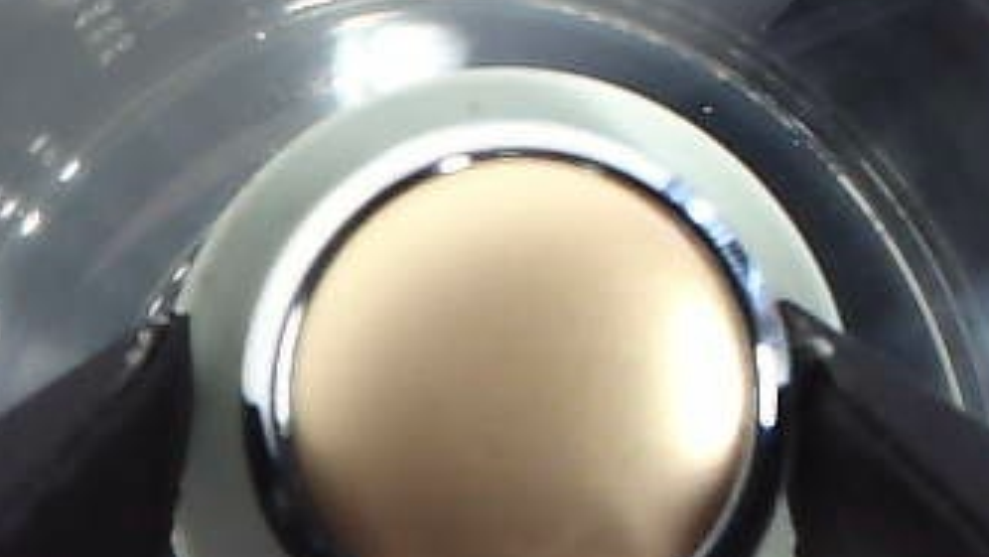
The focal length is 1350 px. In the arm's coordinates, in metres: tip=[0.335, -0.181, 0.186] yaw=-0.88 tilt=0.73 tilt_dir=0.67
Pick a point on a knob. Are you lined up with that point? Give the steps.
Knob: pixel (516, 388)
Going straight down, the gripper lands at: (477, 352)
Offset right in the image ≈ 0.003 m
Offset up in the image ≈ -0.006 m
Image right, in the arm's axes = (cos(yaw), sin(yaw)) = (cos(-0.88), sin(-0.88)) = (0.637, -0.771)
Image up, in the arm's axes = (-sin(yaw), cos(yaw)) = (0.771, 0.637)
Move = offset right * image right + offset up * image up = 0.003 * (0.637, -0.771) + (-0.006) * (0.771, 0.637) = (-0.003, -0.006) m
Goal = tip + move = (0.335, -0.181) + (-0.003, -0.006) = (0.332, -0.187) m
Distance to move = sqrt((-0.003)^2 + (-0.006)^2) = 0.007 m
Lined up (within 0.02 m)? 0.007 < 0.02, so yes
